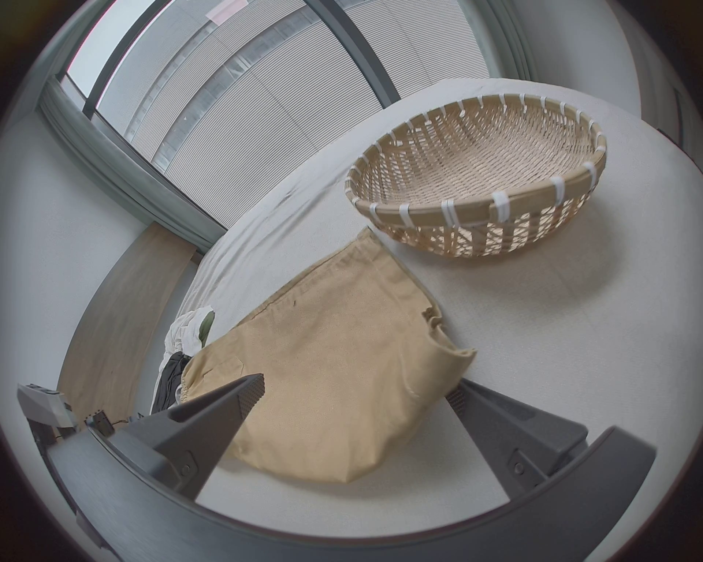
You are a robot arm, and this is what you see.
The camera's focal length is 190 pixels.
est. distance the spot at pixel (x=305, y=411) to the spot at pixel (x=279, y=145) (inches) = 50.0
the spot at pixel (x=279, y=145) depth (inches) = 36.8
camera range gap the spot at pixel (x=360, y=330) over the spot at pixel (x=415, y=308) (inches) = 1.0
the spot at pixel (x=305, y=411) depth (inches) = 6.4
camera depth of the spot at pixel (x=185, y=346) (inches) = 16.4
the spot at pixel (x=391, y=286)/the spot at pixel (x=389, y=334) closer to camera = spot at pixel (x=389, y=334)
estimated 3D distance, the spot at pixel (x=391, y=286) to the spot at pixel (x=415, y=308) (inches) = 1.5
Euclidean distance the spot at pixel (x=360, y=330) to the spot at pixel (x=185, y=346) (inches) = 21.7
